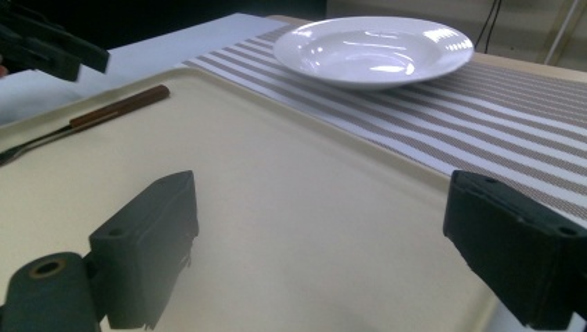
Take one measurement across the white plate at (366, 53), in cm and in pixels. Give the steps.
Actual size ~ 19.9 cm
Edges: (274, 53), (472, 53)
Size in the image = 472 - 274 = 198 px
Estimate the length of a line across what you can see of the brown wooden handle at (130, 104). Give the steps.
Actual size ~ 9.8 cm
Edges: (72, 127), (168, 89)
Size in the image = sqrt((168 - 72)**2 + (127 - 89)**2) = 103 px
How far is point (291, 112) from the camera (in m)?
0.270
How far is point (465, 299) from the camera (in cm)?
14.0
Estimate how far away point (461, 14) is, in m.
1.247
